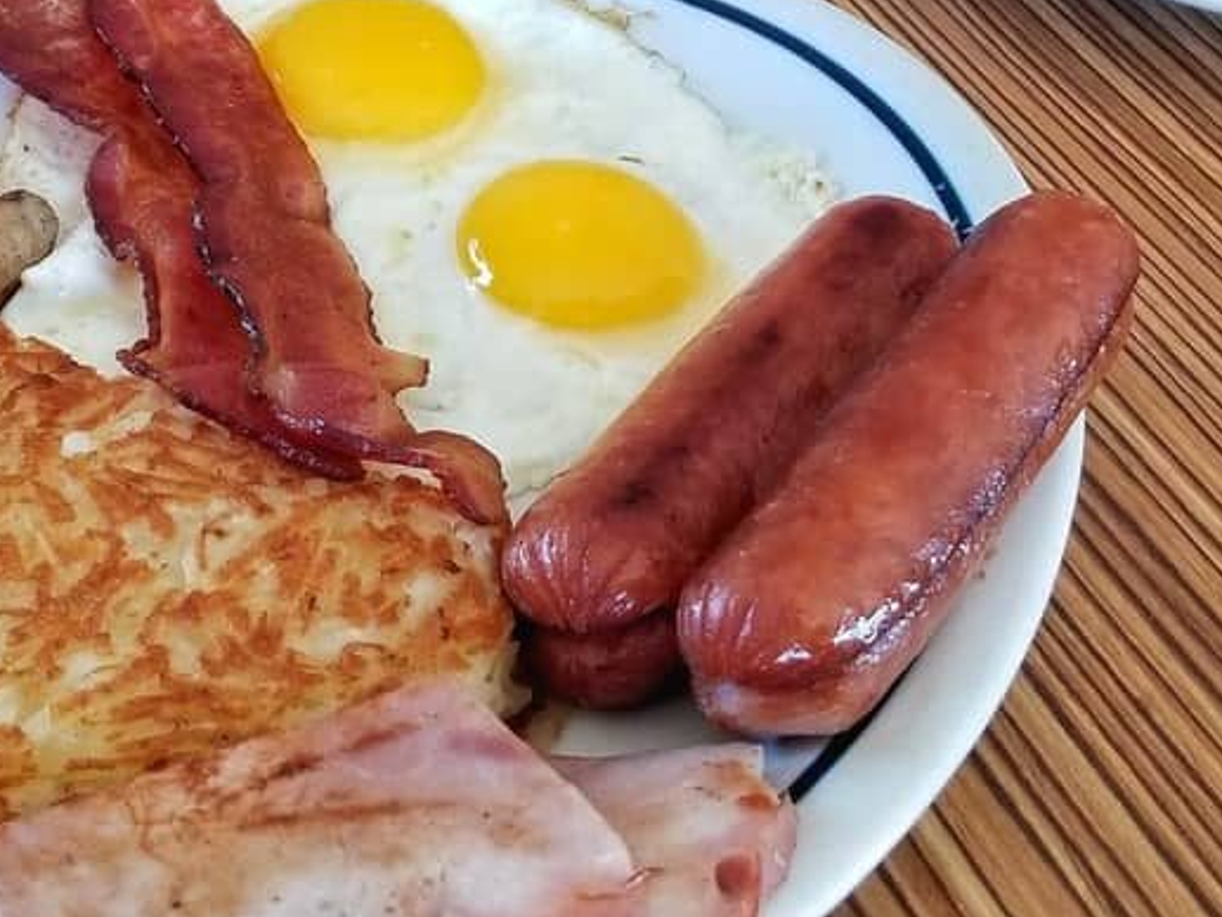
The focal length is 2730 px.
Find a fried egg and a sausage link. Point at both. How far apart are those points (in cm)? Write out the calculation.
Fried egg: at (471, 190), depth ≈ 49.1 cm
Sausage link: at (911, 473), depth ≈ 40.0 cm
Offset across the image ≈ 7.9 cm
Depth offset = 49.1 − 40.0 = 9.1 cm
Total distance = √(offset across the image² + depth offset²) = √(7.9² + 9.1²) = 12.1 cm
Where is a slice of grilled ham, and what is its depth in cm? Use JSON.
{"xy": [247, 908], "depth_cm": 35.3}
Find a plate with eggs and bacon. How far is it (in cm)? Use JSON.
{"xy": [211, 568], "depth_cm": 41.0}
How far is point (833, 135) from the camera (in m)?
0.498
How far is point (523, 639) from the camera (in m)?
0.412
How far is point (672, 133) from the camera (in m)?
0.501
